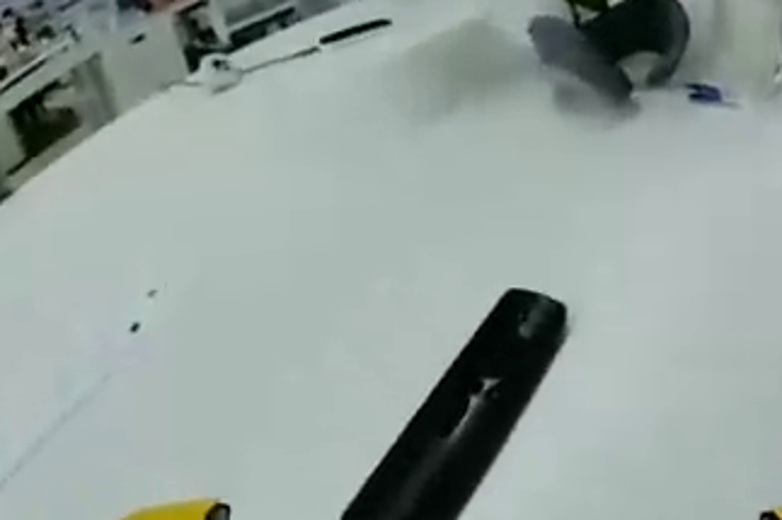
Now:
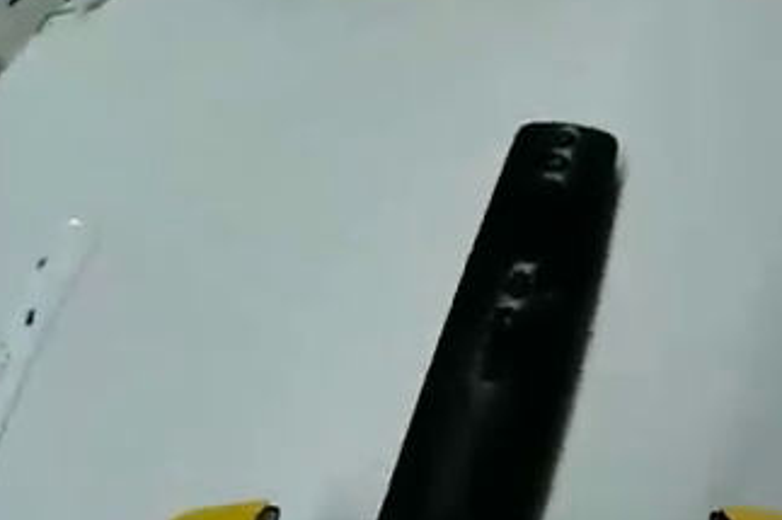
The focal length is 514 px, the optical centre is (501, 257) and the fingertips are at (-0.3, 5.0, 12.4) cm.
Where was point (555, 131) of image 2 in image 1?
[527, 298]
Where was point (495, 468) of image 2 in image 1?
[435, 491]
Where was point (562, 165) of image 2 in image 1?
[526, 322]
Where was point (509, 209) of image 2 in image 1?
[487, 342]
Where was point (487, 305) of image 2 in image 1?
[458, 398]
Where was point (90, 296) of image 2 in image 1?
[180, 329]
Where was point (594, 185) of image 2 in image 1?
[546, 337]
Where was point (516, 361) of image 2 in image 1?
[466, 433]
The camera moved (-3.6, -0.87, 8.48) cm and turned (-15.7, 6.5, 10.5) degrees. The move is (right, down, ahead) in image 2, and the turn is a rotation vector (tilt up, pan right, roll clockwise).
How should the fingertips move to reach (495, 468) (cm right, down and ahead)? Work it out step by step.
Same point in image 1: (435, 491)
Lens distortion: too large to triangulate
Estimated depth: about 12.6 cm
Right of the camera: about -0.1 cm
Down from the camera: about 5.5 cm
Offset = (right, down, depth) - fingertips = (-0.1, 5.5, 12.6) - (-0.3, 5.0, 12.4) = (0.2, 0.5, 0.2) cm
Between the fingers? yes
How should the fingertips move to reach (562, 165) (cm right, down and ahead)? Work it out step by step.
Same point in image 1: (526, 322)
Lens distortion: small
Without the rotation = (526, 322) rotated by (15.7, -6.5, -10.5) degrees = (466, 181)
Shift in x = 466 - 562 = -96 px
Pixels from centre = 466 - 501 = -35 px
Depth = (focal length * move right - pixels from centre * move ahead) / shift = (514 * (-3.6) - (-35) * 8.48) / (-96) = (-1850.4 - (-296.8)) / (-96) = -1553.6 / (-96) = 16.2 cm
Right of the camera = (x - centre x) * depth / focal length = (562 - 501) * 16.2 / 514 = 1.9 cm
Down from the camera = (y - centre y) * depth / focal length = (165 - 257) * 16.2 / 514 = -2.9 cm
Offset = (right, down, depth) - fingertips = (1.9, -2.9, 16.2) - (-0.3, 5.0, 12.4) = (2.2, -7.9, 3.8) cm
Between the fingers? no
